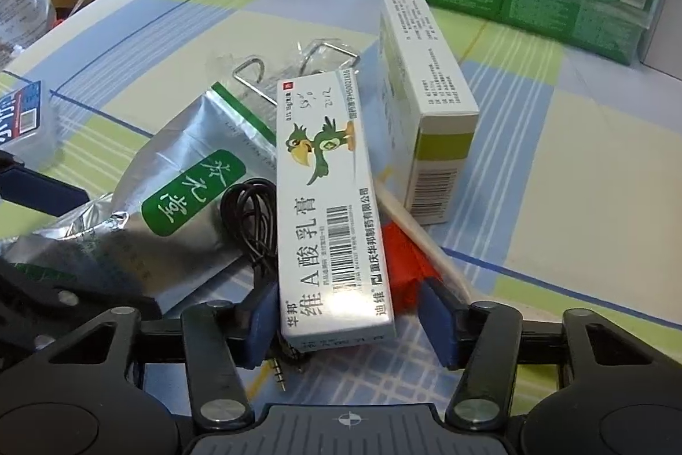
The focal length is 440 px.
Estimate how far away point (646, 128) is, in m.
0.274
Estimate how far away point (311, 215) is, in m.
0.140
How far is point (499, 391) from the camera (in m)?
0.063
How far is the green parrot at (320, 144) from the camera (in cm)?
15.8
